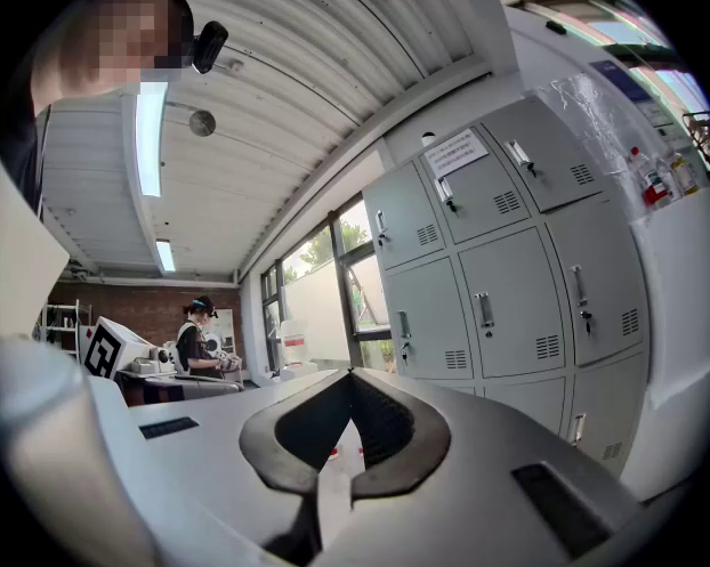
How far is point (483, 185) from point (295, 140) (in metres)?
1.664

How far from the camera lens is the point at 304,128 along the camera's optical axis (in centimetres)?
120.6

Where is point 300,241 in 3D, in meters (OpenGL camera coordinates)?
(-0.851, 0.662, -2.594)

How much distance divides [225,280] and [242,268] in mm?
792

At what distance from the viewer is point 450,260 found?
1.778 ft

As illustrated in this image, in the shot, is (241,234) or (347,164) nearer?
(347,164)

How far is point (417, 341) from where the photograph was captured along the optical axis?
0.610 metres

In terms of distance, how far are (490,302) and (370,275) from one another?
1.371 metres

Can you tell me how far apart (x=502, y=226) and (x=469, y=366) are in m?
0.463

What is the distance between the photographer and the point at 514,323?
15.52 inches

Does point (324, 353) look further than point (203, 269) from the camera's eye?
No

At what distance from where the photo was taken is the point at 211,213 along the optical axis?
185.5cm

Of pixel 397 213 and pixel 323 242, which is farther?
pixel 323 242

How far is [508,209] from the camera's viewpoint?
40.6 cm

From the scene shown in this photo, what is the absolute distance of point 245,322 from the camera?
3.615 meters

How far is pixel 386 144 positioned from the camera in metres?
1.240

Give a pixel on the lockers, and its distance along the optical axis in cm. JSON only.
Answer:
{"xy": [508, 264], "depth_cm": 41.3}

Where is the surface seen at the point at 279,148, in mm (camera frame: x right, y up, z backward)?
(-738, 1309, -1342)
